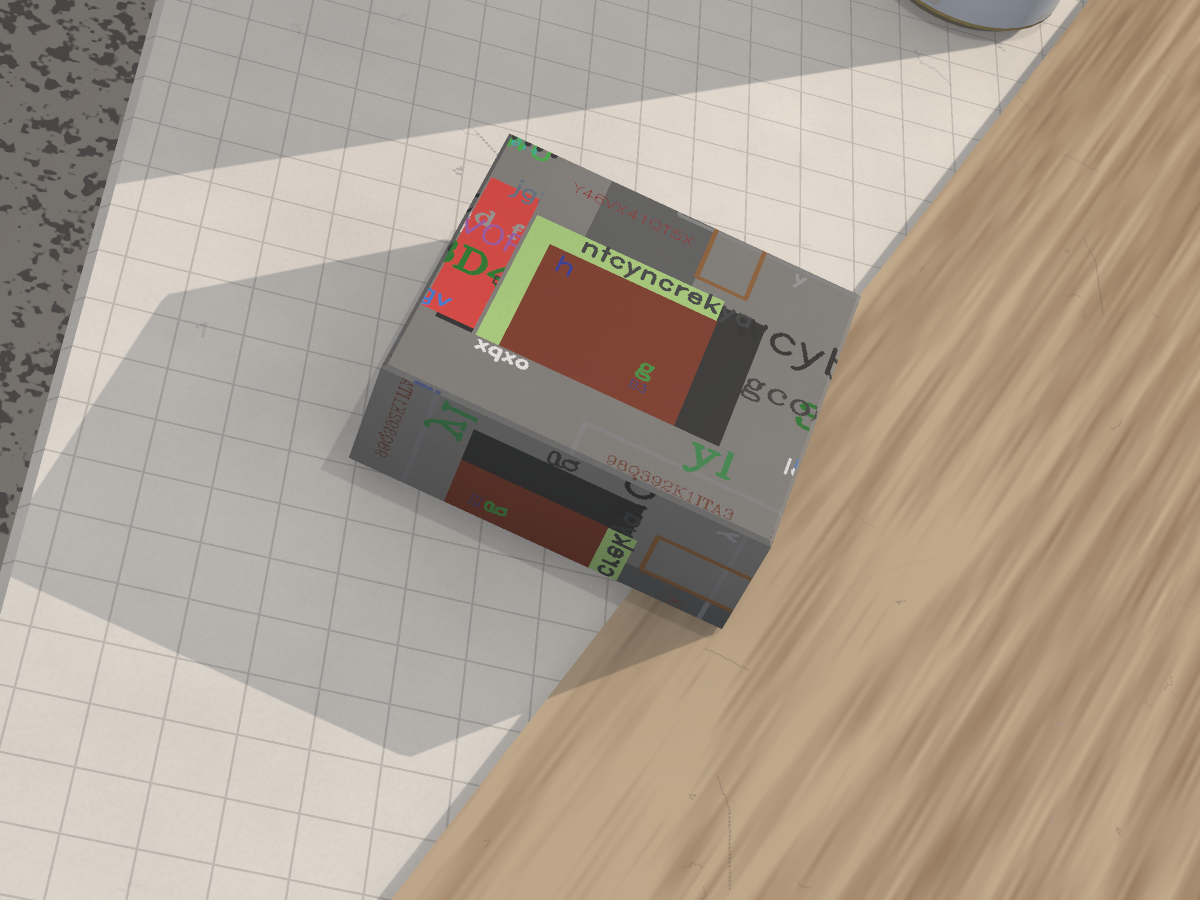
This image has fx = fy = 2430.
Find the distance between the box at (609, 381) and the camera. (in metres) 0.453 m
Find the distance between the spot at (1182, 98) and the camera. (in metres) 0.609 m
Find the distance between the spot at (443, 295) and the camera. (in metres) 0.454 m
